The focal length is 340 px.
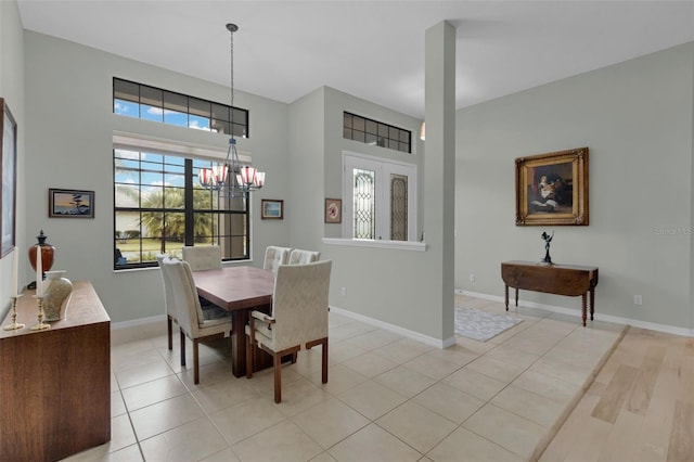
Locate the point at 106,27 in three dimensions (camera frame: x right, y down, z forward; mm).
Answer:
(-2404, -2035, 3359)

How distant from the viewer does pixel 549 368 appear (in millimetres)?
2875

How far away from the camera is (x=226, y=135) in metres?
4.80

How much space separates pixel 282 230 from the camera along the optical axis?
538 cm

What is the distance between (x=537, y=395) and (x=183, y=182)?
450cm

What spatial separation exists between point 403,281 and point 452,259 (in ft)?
1.96

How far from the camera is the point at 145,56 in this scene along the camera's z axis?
3.94 meters

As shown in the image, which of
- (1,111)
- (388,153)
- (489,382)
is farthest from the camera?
(388,153)

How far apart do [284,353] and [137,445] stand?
3.16 ft

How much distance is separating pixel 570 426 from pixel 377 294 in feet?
7.36

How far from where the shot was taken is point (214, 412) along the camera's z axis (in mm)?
2219

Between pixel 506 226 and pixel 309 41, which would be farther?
pixel 506 226

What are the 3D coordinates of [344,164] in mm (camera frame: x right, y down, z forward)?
(-41, -1009, 5078)

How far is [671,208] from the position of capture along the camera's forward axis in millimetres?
3705

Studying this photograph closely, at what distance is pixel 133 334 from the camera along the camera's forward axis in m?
3.70

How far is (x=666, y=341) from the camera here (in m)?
3.48

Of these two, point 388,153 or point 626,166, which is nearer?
point 626,166

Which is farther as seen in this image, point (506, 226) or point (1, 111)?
point (506, 226)

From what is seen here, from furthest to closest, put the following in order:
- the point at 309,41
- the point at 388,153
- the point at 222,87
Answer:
the point at 388,153 > the point at 222,87 > the point at 309,41

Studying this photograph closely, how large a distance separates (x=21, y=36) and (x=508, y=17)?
15.2ft

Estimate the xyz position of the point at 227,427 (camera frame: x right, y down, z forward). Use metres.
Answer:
(-0.73, 1.21, 2.06)

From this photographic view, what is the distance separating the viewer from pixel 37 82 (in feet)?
11.2

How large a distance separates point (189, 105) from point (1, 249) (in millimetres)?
3065
